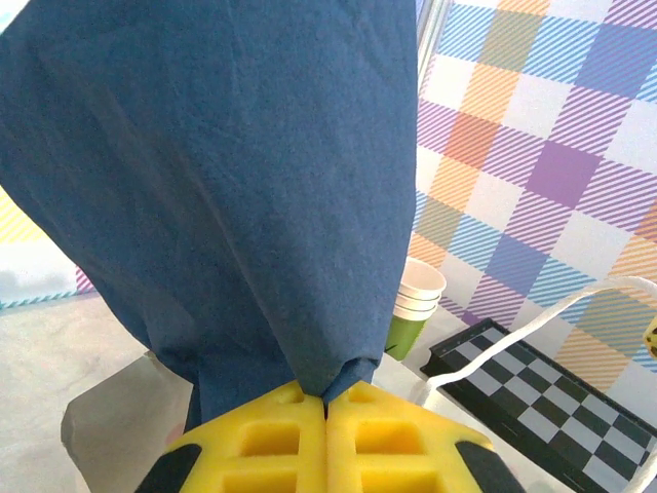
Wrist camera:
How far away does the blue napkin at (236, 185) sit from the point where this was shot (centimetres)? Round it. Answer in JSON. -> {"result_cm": 7}
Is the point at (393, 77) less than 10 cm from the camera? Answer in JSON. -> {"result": true}
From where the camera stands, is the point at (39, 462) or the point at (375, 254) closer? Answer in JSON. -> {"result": "point at (375, 254)"}
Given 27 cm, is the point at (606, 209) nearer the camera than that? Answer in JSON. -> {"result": false}
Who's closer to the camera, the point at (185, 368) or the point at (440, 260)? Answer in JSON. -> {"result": "point at (185, 368)"}
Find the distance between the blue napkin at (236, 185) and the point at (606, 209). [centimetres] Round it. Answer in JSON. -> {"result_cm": 72}
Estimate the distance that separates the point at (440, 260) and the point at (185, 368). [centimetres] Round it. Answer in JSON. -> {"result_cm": 78}
